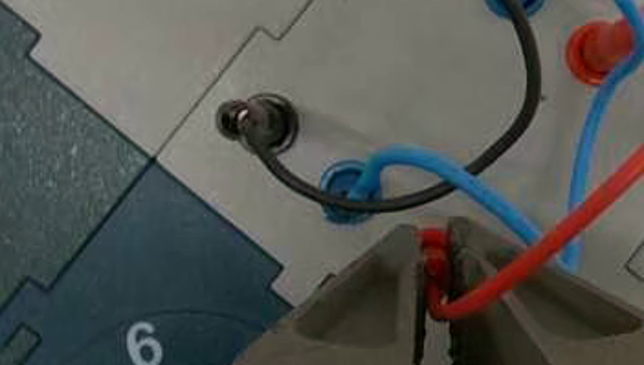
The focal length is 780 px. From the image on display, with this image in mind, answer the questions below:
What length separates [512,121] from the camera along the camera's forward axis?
0.163 metres

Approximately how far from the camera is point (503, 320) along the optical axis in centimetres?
9.9

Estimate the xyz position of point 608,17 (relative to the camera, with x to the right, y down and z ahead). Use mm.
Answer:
(61, -35, 159)

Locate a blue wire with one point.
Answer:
(595, 116)

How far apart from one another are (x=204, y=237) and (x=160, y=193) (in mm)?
14

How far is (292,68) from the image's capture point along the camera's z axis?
169 mm

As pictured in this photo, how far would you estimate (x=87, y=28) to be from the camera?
0.572 feet

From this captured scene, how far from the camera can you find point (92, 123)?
0.573 ft

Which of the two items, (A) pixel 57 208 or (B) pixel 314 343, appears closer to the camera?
(B) pixel 314 343

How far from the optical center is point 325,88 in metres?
0.168

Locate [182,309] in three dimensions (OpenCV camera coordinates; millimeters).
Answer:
(-29, 27, 174)

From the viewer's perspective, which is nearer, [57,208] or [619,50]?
[619,50]

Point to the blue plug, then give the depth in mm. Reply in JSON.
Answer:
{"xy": [347, 178], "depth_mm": 168}

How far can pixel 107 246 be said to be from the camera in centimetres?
17.5

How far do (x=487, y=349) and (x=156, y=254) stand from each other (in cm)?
8.7

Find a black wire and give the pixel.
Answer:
(531, 59)

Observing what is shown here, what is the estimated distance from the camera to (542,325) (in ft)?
0.304

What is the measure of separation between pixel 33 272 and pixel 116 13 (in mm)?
59
